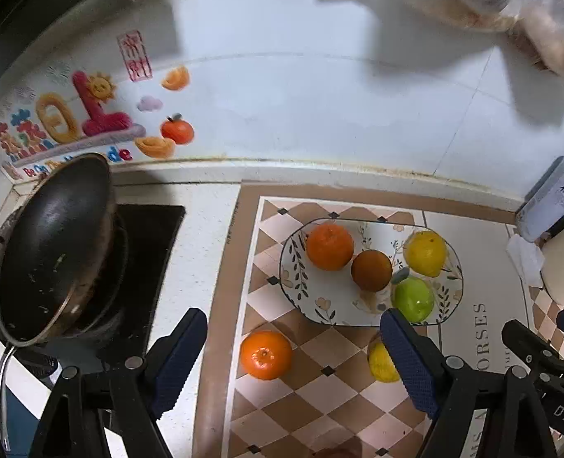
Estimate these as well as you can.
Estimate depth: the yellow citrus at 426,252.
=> around 29.9 cm
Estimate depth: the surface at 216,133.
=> around 37.8 cm
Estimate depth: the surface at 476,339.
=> around 27.9 cm
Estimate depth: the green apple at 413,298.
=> around 26.8 cm
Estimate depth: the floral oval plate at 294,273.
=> around 34.2 cm
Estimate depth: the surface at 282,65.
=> around 27.0 cm
